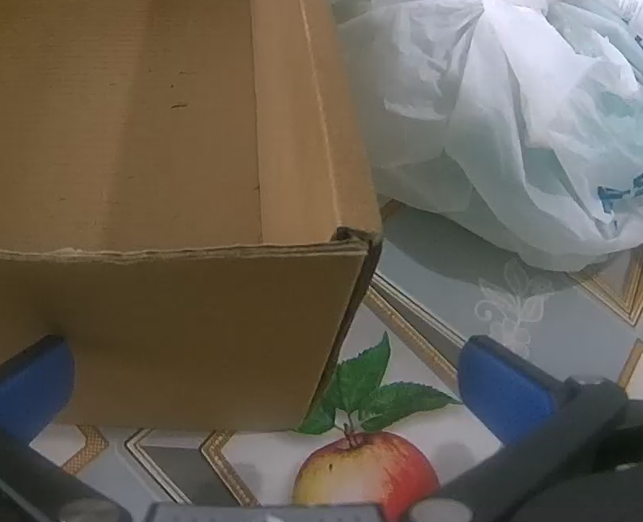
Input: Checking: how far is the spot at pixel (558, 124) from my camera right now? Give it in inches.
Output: approximately 10 in
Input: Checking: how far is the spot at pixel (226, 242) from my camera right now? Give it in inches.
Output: approximately 11 in
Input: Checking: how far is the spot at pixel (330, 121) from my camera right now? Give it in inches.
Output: approximately 6 in
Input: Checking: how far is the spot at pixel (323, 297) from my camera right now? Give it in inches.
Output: approximately 6 in
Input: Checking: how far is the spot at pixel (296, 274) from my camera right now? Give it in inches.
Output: approximately 5 in
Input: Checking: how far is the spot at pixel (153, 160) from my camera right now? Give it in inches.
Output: approximately 11 in
